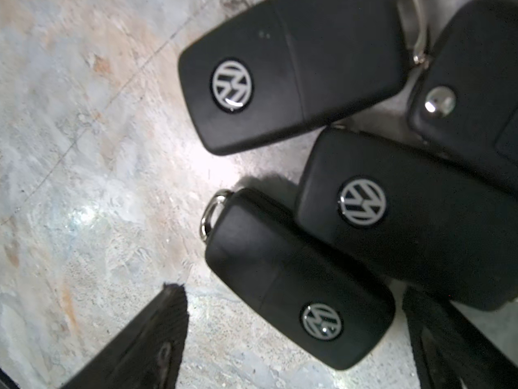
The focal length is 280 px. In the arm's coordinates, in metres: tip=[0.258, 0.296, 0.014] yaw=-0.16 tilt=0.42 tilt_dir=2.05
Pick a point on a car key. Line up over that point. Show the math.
Car key: pixel (300, 281)
Spot straight below the gripper: (289, 338)
Gap right in the image ≈ 0.005 m
Gap up in the image ≈ 0.022 m
Image right, in the arm's axes = (cos(yaw), sin(yaw)) = (cos(-0.16), sin(-0.16)) = (0.987, -0.159)
Image up, in the arm's axes = (-sin(yaw), cos(yaw)) = (0.159, 0.987)
Move = gap right × image right + gap up × image up = 0.005 × (0.987, -0.159) + 0.022 × (0.159, 0.987) = (0.008, 0.021) m
Goal = tip + move = (0.258, 0.296) + (0.008, 0.021) = (0.266, 0.317) m
Distance to move = √(0.008² + 0.021²) = 0.022 m
Already lined up (within 0.02 m)? 0.022 ≥ 0.02, so no
